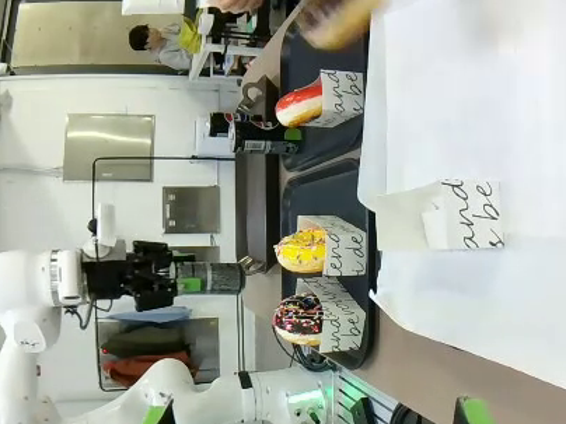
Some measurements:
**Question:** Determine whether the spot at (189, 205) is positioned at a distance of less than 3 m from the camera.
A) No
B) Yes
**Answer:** A

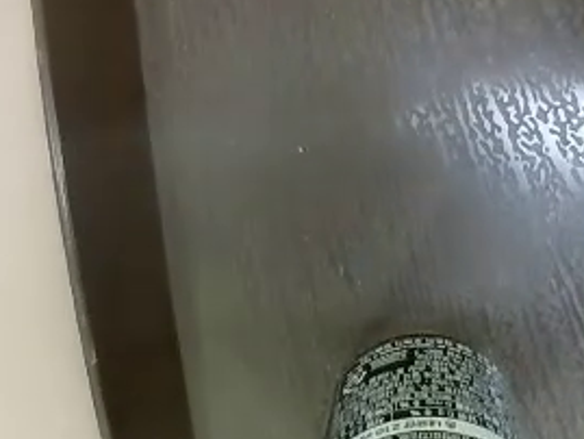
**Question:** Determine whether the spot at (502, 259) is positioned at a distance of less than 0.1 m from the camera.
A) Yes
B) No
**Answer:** B

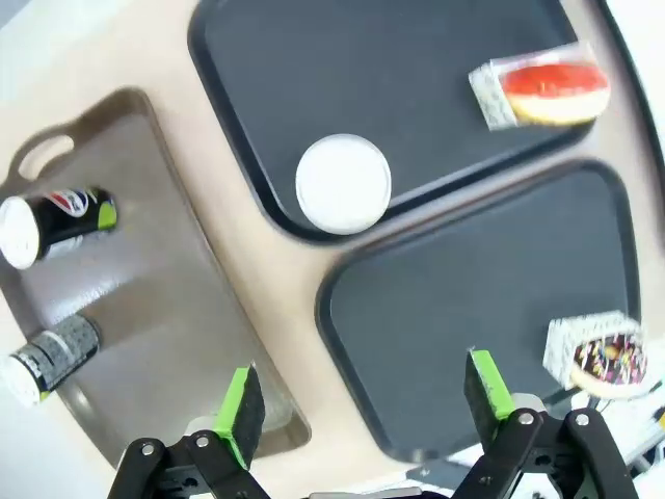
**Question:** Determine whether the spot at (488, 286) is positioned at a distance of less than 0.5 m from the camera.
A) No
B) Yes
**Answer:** B

